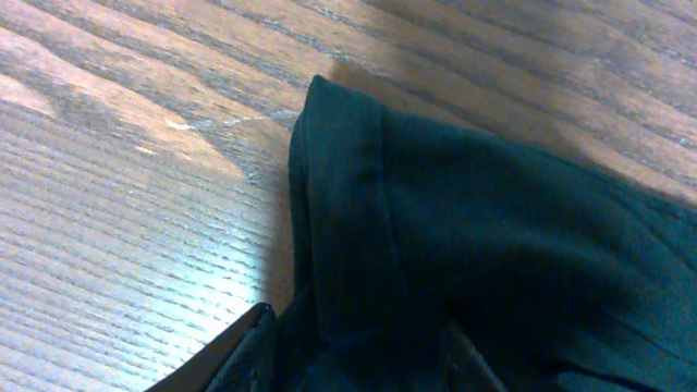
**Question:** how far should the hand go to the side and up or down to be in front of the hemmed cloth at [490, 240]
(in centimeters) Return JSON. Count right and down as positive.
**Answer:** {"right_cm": 4.3, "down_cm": -1.4}

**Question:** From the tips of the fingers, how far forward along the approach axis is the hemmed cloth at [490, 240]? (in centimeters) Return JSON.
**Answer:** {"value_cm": 1.9}

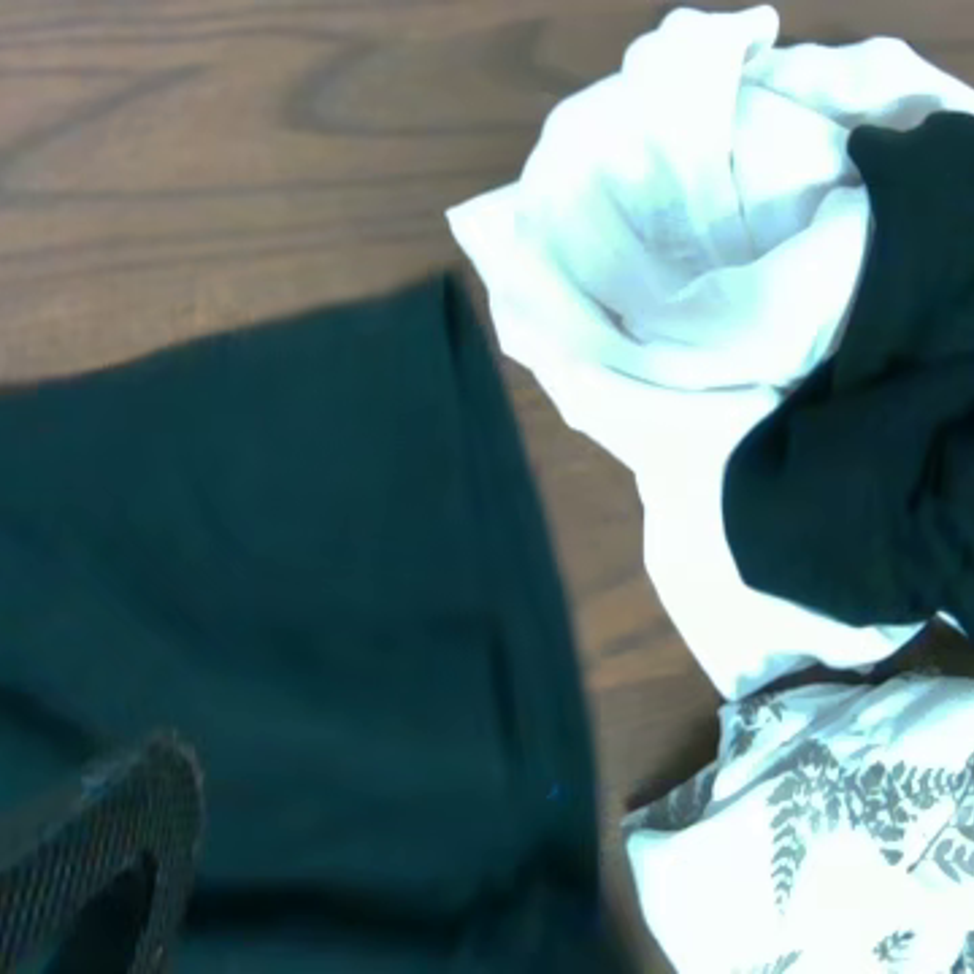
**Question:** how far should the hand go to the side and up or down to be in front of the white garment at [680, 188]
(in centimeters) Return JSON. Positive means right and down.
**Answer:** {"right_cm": 2.9, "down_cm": -3.7}

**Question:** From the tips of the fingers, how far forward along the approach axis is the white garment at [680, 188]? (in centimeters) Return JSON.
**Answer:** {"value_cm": 25.4}

